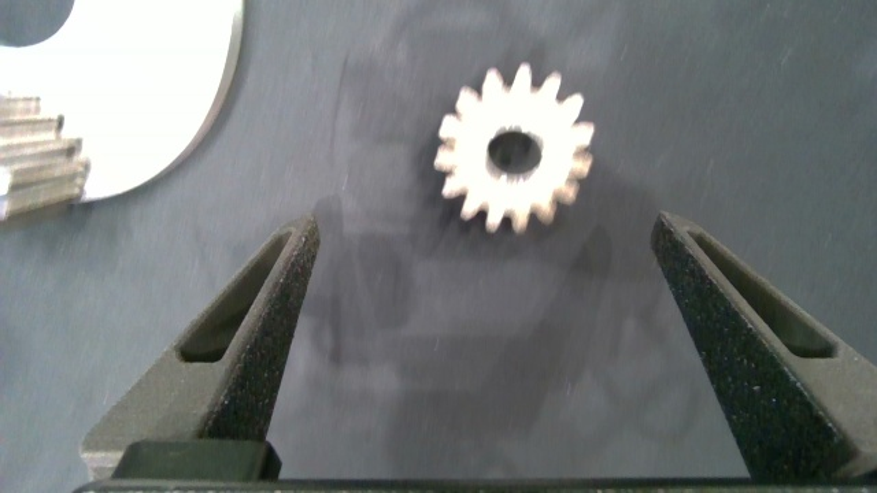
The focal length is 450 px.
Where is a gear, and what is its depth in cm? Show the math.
Position in the image: (518, 110)
Endpoints: (484, 209), (551, 74)
Size in the image = √((551 - 484)² + (209 - 74)²) = 151 px
Actual size ≈ 3.9 cm
Distance from the camera = focal length × actual size / size in the image = 450 × 3.9 / 151 = 11.6 cm
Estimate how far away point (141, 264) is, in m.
0.164
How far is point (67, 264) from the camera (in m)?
0.166
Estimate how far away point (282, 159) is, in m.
0.147
